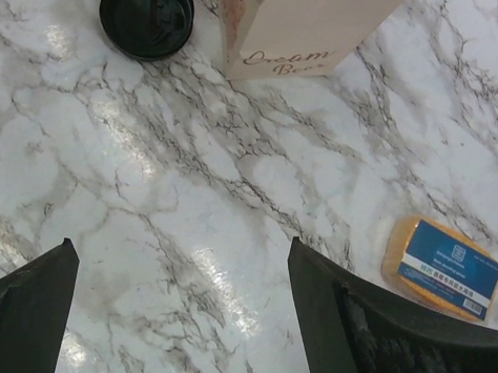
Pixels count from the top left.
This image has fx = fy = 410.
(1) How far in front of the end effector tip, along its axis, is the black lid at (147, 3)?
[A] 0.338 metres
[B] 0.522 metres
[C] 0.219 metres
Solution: A
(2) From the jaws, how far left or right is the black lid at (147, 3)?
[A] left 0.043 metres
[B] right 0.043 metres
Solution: A
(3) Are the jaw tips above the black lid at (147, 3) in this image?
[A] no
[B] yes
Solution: A
